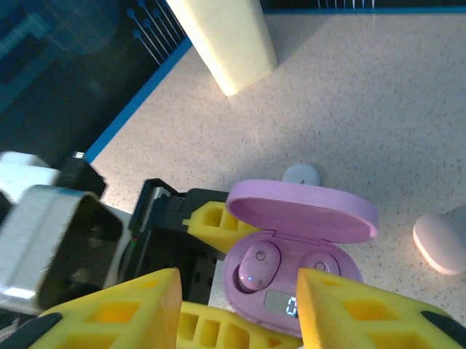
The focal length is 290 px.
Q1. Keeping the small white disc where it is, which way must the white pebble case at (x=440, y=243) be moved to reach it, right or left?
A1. left

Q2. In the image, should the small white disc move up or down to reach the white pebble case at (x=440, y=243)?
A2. down

